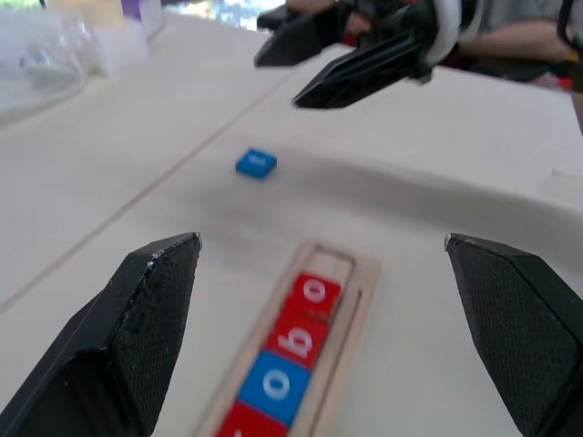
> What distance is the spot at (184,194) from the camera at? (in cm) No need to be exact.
around 30 centimetres
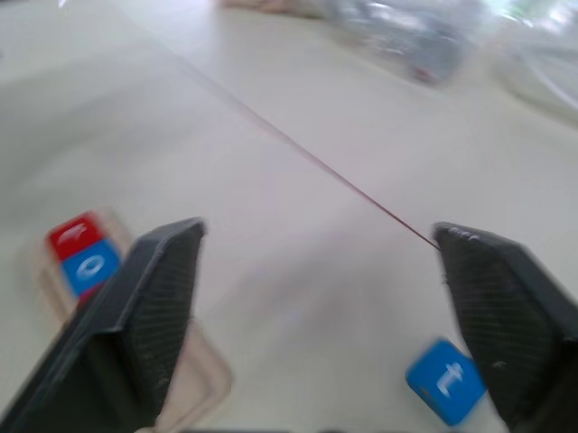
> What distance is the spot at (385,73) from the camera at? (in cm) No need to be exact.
around 36 centimetres
